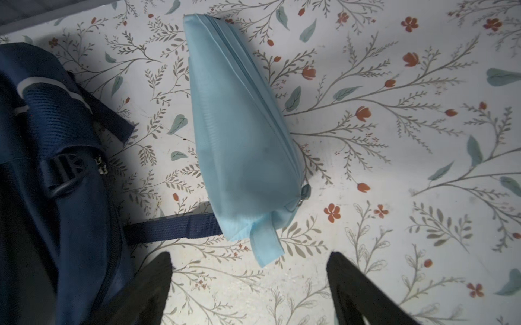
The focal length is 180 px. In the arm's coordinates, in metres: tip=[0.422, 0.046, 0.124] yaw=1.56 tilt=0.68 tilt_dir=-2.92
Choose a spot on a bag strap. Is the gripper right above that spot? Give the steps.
Bag strap: pixel (169, 227)
Going straight down, the gripper lands at: (259, 242)
Error right in the picture ≈ -0.119 m
Error up in the picture ≈ -0.004 m
Picture right, in the arm's axes = (cos(yaw), sin(yaw)) = (cos(1.56), sin(1.56)) = (0.011, 1.000)
Picture up, in the arm's axes = (-sin(yaw), cos(yaw)) = (-1.000, 0.011)
Move = error right × picture right + error up × picture up = -0.119 × (0.011, 1.000) + (-0.004) × (-1.000, 0.011) = (0.003, -0.119) m
New position = tip + move = (0.422, 0.046) + (0.003, -0.119) = (0.425, -0.073) m
Distance to move = √(0.003² + (-0.119)²) = 0.119 m
Lined up (within 0.02 m)? 0.119 ≥ 0.02, so no
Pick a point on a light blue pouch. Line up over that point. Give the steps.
Light blue pouch: pixel (242, 126)
Going straight down, the gripper lands at: (259, 242)
Error right in the picture ≈ -0.014 m
Error up in the picture ≈ 0.083 m
Picture right, in the arm's axes = (cos(yaw), sin(yaw)) = (cos(1.56), sin(1.56)) = (0.011, 1.000)
Picture up, in the arm's axes = (-sin(yaw), cos(yaw)) = (-1.000, 0.011)
Move = error right × picture right + error up × picture up = -0.014 × (0.011, 1.000) + 0.083 × (-1.000, 0.011) = (-0.083, -0.013) m
New position = tip + move = (0.422, 0.046) + (-0.083, -0.013) = (0.339, 0.033) m
Distance to move = √((-0.083)² + (-0.013)²) = 0.084 m
Lined up before moving (within 0.02 m)? 0.084 ≥ 0.02, so no
